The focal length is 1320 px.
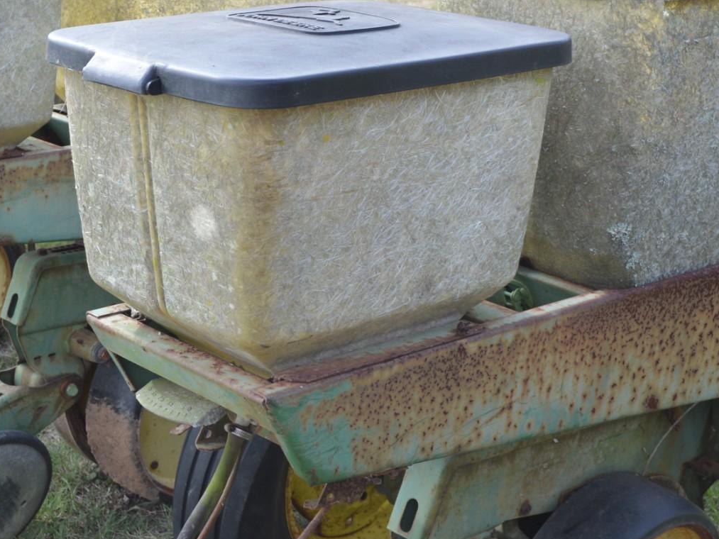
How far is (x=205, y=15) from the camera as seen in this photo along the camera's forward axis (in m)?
2.30

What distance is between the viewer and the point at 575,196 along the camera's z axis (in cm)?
240

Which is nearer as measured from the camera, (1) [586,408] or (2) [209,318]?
(2) [209,318]

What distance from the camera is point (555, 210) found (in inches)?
96.7

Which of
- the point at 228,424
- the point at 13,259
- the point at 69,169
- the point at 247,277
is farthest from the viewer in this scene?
the point at 13,259

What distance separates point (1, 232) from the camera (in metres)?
3.20

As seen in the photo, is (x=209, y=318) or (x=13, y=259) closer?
(x=209, y=318)

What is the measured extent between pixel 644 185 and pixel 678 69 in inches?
8.0

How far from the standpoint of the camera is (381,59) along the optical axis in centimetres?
191

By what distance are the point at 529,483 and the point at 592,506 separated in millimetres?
129

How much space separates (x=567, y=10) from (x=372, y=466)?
848mm

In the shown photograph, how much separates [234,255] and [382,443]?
0.44 meters

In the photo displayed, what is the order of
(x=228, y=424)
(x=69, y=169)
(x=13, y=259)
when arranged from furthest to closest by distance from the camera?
(x=13, y=259) > (x=69, y=169) > (x=228, y=424)

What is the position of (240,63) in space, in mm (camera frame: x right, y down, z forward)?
(-166, -288, 1850)

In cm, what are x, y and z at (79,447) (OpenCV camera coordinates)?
(-76, 48, 353)

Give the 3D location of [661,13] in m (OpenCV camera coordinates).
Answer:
(0.49, -0.41, 2.21)

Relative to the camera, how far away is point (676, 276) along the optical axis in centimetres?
244

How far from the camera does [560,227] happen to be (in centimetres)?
245

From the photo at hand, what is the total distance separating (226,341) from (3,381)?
148 cm

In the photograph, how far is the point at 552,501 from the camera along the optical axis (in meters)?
2.51

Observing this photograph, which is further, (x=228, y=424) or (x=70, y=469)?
(x=70, y=469)

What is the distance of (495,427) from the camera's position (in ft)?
7.41

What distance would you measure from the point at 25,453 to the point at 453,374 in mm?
1412
